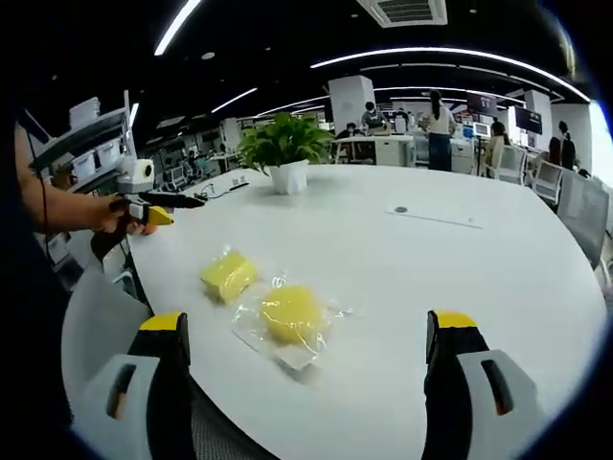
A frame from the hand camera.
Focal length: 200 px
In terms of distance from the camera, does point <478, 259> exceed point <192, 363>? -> Yes
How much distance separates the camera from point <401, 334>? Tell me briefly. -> Close to 21.8 cm.
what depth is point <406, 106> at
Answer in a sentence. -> It's 541.0 cm away.
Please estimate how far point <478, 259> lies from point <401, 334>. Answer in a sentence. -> They're about 24.5 cm apart.
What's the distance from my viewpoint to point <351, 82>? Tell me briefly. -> Approximately 460.5 cm.
